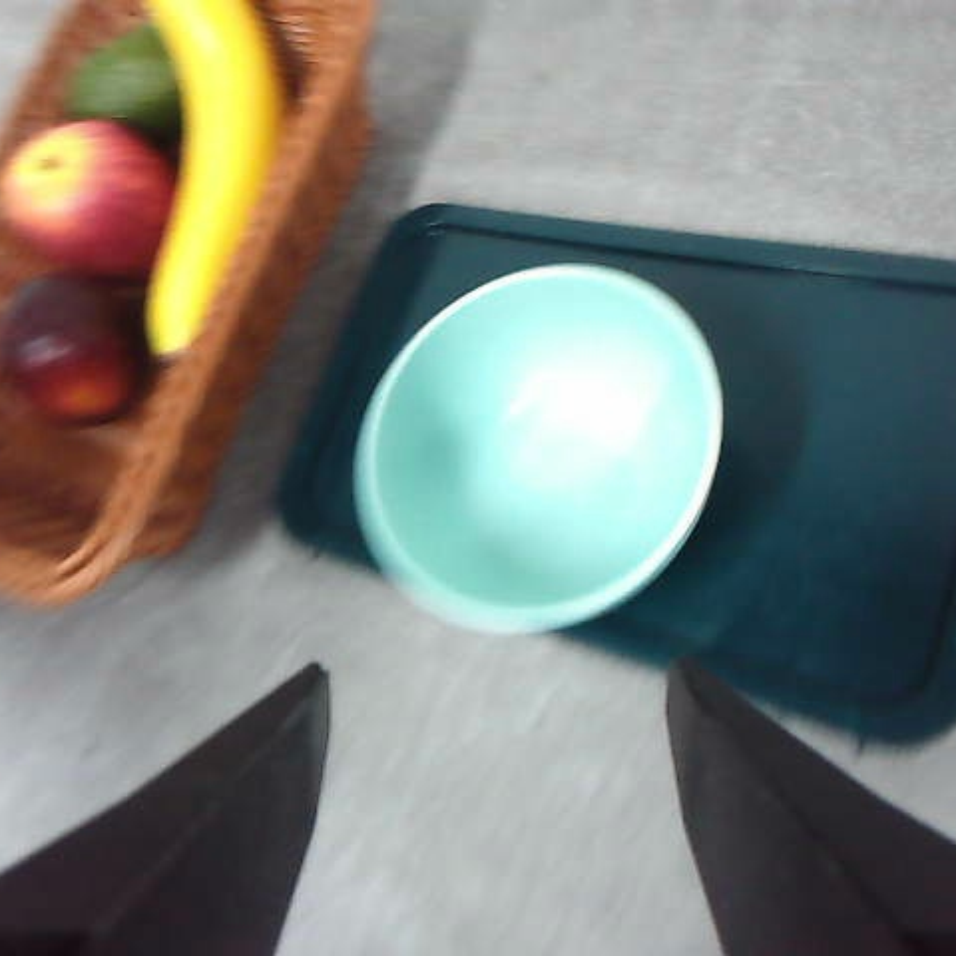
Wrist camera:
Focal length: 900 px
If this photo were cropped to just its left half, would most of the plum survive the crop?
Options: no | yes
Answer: yes
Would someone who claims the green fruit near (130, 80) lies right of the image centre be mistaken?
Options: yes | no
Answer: yes
